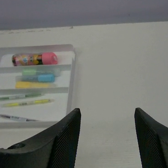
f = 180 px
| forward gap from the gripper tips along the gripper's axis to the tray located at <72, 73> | 29.8 cm |
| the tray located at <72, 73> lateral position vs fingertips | left 11.1 cm |
